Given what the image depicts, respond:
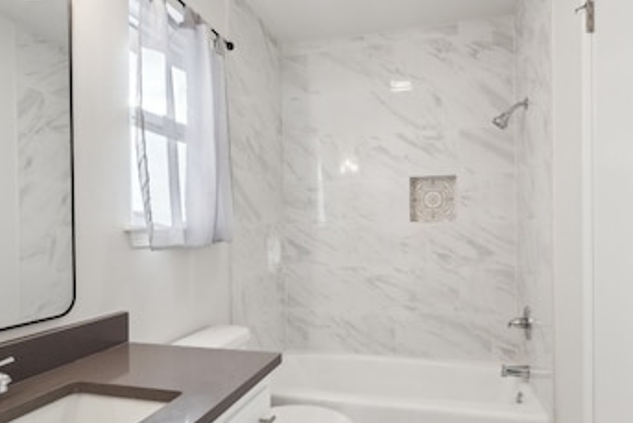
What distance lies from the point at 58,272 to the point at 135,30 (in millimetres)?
887

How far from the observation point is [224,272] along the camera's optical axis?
232cm

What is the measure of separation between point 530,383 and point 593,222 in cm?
135

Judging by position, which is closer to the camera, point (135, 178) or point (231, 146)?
point (135, 178)

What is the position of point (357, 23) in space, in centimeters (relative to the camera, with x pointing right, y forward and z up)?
(26, 296, 121)

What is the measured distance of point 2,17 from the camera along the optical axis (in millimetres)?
1157

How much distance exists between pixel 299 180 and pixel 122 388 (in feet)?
7.51

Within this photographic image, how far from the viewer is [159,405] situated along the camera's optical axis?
3.42ft

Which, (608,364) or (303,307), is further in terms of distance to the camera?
(303,307)

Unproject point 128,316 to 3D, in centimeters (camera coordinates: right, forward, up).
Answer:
(-64, 156, -36)

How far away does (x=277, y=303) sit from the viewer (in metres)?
3.08

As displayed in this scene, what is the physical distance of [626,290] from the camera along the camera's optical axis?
1.20 metres

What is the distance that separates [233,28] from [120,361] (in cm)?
184

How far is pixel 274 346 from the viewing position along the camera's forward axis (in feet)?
9.79

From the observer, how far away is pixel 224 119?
85.2 inches

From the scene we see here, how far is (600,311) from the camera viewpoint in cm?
138

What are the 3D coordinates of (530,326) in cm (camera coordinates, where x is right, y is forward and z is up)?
(114, 243, -61)

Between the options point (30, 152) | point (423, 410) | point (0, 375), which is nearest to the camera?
point (0, 375)

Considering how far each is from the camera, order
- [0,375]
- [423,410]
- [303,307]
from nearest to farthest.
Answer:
[0,375] → [423,410] → [303,307]

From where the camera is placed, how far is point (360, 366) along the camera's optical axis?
2.99 metres

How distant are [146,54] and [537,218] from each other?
1885 millimetres

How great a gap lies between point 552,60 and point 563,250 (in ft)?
2.60

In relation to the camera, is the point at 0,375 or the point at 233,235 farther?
the point at 233,235
